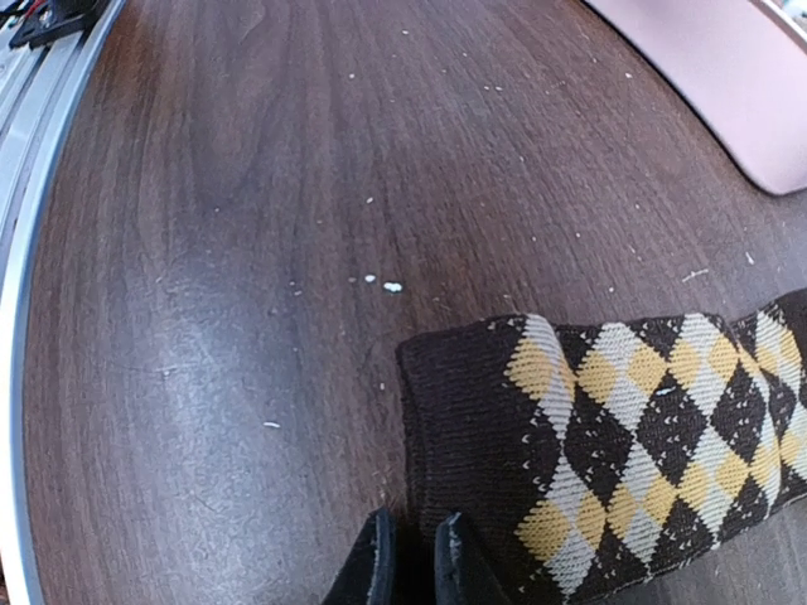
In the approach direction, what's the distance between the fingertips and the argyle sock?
0.6 in
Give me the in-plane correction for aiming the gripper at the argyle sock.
2.0 in to the right; 0.3 in up
